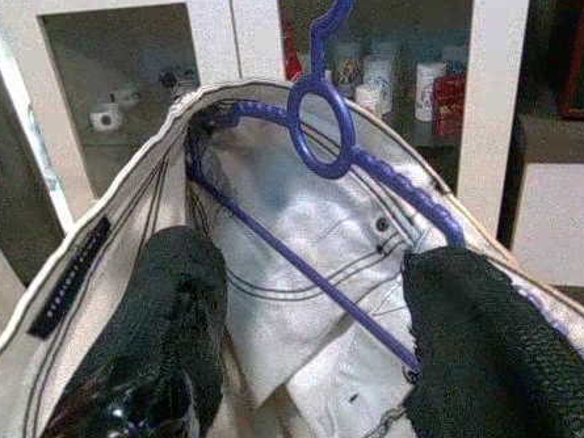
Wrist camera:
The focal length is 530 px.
Query: Please tell me the depth of pixel (202, 252) as seen from the camera. A rough figure will do.
Result: 9cm.
Query: Need depth of pixel (70, 384) from the camera. A rough figure will do.
Result: 6cm.
Query: how far between pixel (70, 384) and pixel (202, 252)
A rough figure will do.
Result: 3cm.
Query: If I'm looking through this camera, how far away is pixel (167, 310)? A rough figure will do.
Result: 7cm.
